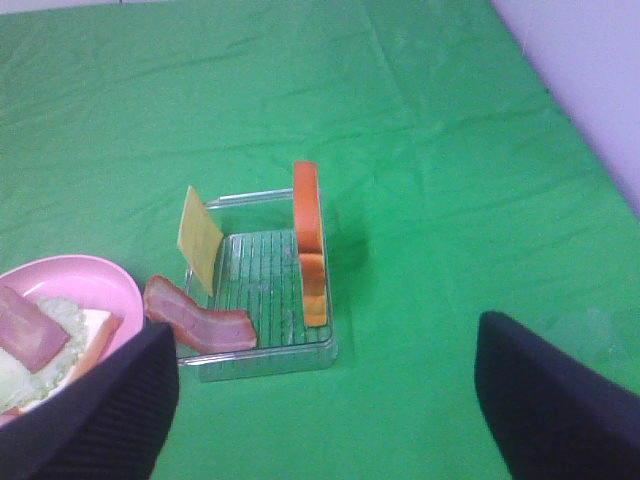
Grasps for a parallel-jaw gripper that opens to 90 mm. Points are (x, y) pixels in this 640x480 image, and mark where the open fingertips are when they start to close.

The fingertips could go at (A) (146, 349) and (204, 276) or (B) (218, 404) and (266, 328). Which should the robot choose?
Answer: B

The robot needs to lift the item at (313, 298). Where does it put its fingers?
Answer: [[142, 315], [247, 278]]

